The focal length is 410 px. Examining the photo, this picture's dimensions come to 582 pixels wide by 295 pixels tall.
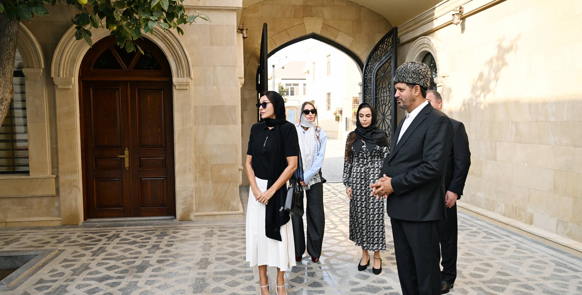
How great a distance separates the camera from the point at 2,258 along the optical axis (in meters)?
4.65

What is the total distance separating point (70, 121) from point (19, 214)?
1.61m

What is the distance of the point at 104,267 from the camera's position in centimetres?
437

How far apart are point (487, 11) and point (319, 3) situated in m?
4.32

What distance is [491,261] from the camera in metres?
4.52

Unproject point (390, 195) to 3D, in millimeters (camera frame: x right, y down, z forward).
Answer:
(664, 320, 2727)

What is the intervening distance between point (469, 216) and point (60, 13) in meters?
7.09

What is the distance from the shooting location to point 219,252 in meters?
4.85

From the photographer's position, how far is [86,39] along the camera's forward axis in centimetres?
409

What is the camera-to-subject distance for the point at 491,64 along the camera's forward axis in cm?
636

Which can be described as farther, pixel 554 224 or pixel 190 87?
pixel 190 87

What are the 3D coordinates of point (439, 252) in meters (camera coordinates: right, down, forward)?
(0.97, 0.68, 2.66)

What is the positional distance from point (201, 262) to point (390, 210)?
2.58 meters

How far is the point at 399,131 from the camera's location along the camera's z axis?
2.83 meters

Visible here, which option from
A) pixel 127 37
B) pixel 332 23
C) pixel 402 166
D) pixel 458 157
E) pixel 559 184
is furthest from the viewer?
pixel 332 23

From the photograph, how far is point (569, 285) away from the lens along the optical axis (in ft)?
12.7

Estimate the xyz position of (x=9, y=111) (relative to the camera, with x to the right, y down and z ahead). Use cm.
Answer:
(-432, -55, 621)

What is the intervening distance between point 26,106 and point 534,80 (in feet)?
23.9

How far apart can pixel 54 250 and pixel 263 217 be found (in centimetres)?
306

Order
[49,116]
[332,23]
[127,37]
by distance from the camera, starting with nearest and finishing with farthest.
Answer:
1. [127,37]
2. [49,116]
3. [332,23]

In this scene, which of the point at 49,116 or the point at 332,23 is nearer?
the point at 49,116

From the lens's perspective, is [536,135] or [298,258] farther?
[536,135]

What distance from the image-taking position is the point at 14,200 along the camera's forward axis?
6099 millimetres
